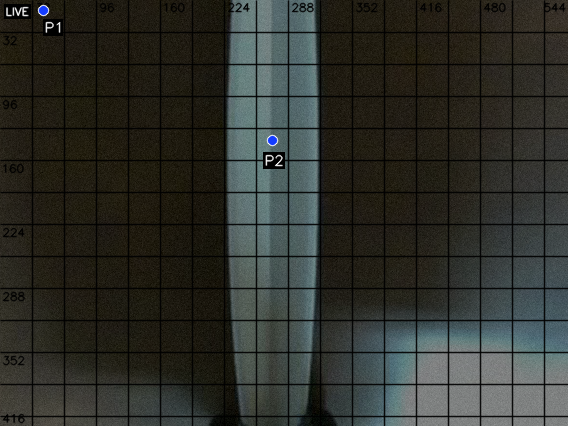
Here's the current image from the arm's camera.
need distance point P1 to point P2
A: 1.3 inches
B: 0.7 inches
A
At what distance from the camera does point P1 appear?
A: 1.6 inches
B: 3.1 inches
B
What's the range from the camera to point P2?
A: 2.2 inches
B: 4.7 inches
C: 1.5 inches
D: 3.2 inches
D
